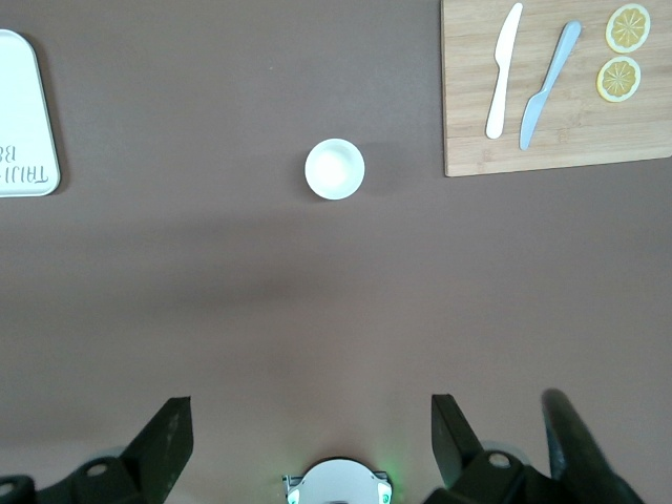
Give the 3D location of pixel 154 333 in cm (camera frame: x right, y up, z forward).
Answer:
(-29.9, -13.0, 65.9)

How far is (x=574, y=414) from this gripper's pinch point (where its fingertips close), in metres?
0.11

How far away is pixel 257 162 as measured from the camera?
1.953ft

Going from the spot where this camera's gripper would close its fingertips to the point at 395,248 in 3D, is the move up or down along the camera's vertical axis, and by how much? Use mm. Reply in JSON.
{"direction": "up", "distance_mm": 68}

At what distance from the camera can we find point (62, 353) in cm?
66.5

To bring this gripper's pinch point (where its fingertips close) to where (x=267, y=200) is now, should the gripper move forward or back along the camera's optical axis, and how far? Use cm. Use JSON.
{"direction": "forward", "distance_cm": 44.6}

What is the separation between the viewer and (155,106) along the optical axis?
574 millimetres

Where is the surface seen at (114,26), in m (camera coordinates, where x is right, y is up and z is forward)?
(-0.304, 0.309, 0.548)

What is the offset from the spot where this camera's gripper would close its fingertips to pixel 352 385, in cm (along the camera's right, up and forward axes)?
(3.4, -16.4, 52.4)

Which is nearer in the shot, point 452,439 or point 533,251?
point 452,439

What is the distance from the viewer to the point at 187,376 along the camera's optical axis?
679 mm

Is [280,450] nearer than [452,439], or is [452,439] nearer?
[452,439]

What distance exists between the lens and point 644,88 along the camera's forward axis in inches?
22.47

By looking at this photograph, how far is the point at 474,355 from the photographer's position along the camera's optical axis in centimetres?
67.7

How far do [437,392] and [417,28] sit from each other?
56.7 cm

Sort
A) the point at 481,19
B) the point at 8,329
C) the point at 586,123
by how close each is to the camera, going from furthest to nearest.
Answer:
the point at 8,329, the point at 586,123, the point at 481,19

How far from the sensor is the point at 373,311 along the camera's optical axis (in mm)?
655

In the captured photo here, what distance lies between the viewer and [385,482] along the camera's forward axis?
72.6 centimetres

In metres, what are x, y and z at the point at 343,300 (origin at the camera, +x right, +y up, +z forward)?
(0.009, -0.075, 0.650)

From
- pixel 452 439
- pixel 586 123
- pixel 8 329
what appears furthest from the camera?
pixel 8 329

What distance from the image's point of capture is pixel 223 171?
1.962 feet

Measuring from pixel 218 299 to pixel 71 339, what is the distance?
0.841 feet

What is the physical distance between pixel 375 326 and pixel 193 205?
1.117ft

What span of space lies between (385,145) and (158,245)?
377 millimetres

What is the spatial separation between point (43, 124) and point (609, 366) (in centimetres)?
96.3

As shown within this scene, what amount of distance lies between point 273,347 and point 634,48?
68.5 centimetres
